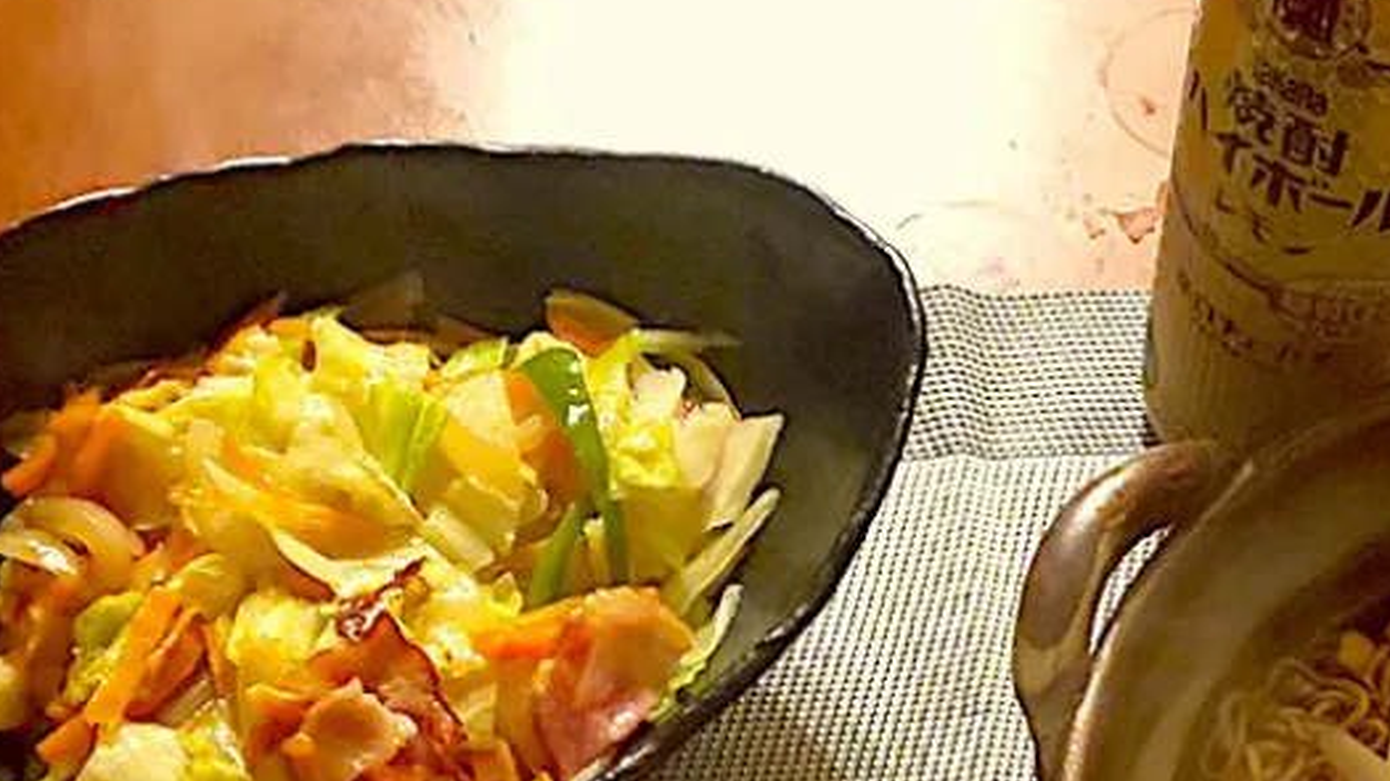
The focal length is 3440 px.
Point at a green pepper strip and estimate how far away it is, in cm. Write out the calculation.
Location: (578, 435)
Endpoints: (546, 348), (623, 565)
Apparent span = √((623 − 546)² + (565 − 348)²) = 230 px
True span ≈ 4.4 cm
Depth = focal length × true span / apparent span = 3440 × 4.4 / 230 = 65.8 cm
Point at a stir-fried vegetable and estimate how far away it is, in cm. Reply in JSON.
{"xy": [332, 599], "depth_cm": 64.3}
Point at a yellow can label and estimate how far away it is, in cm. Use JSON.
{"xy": [1348, 138], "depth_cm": 61.3}
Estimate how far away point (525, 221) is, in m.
0.684
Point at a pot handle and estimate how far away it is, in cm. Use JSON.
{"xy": [1086, 578], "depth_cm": 59.5}
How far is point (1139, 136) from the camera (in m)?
0.785
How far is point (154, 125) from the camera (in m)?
0.773
